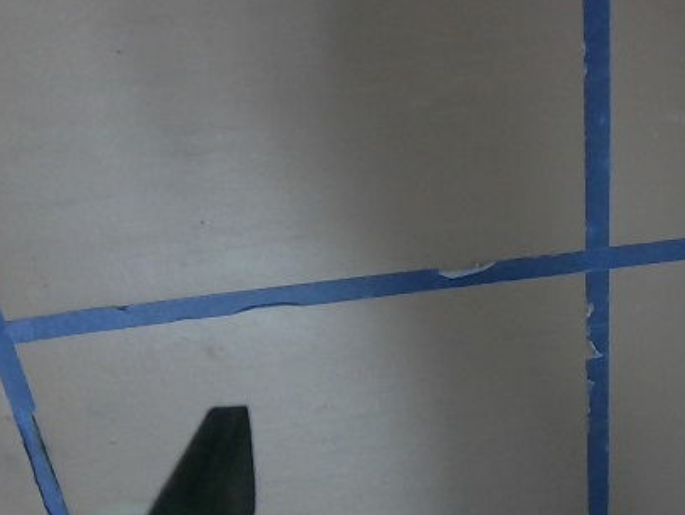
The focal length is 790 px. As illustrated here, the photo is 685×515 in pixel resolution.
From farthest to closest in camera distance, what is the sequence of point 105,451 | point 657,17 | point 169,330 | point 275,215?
1. point 105,451
2. point 169,330
3. point 275,215
4. point 657,17

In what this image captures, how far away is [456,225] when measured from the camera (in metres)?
0.302

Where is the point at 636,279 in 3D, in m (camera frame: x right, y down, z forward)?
(0.119, 0.009, 0.310)

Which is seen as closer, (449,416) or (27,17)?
(27,17)

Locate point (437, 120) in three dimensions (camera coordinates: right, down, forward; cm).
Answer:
(3.5, -5.0, 28.6)

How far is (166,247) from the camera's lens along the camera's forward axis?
1.012 ft

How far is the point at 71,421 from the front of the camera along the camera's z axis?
341mm

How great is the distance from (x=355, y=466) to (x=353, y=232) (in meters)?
0.110

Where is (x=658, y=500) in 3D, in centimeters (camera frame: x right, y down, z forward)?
(14.7, 11.3, 35.7)

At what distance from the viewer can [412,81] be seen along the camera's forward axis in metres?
0.280

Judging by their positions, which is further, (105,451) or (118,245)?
(105,451)

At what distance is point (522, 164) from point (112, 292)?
16.5cm

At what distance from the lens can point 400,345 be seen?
1.064 feet

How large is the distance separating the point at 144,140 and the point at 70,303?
73 mm

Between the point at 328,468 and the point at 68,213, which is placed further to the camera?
the point at 328,468

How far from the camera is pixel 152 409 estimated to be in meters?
0.338

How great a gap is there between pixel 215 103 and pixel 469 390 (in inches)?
6.14

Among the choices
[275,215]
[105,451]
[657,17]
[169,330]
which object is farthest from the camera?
[105,451]

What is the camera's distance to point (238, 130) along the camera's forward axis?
0.289 m

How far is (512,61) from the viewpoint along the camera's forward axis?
0.907ft

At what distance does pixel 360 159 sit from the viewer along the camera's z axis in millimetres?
293

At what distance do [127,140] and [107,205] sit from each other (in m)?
0.026

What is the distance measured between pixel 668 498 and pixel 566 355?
3.81 inches
